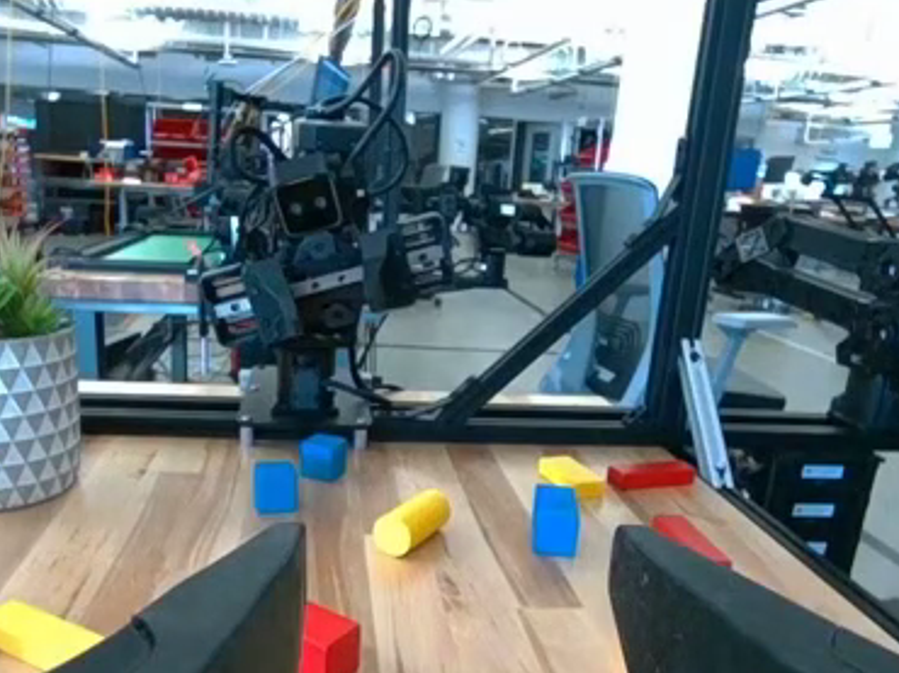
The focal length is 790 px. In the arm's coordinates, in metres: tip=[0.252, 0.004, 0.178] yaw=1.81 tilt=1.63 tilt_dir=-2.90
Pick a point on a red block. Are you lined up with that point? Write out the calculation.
Red block: pixel (329, 652)
Where the gripper would land if it went straight down: below the image
Gap right in the image ≈ -0.038 m
Gap up in the image ≈ 0.246 m
Image right, in the arm's axes = (cos(yaw), sin(yaw)) = (cos(1.81), sin(1.81)) = (-0.237, 0.972)
Image up, in the arm's axes = (-sin(yaw), cos(yaw)) = (-0.972, -0.237)
Move = gap right * image right + gap up * image up = -0.038 * (-0.237, 0.972) + 0.246 * (-0.972, -0.237) = (-0.230, -0.095) m
New position = tip + move = (0.252, 0.004) + (-0.230, -0.095) = (0.022, -0.091) m
Distance to move = sqrt((-0.230)^2 + (-0.095)^2) = 0.249 m
Lined up (within 0.02 m)? 0.249 >= 0.02, so no
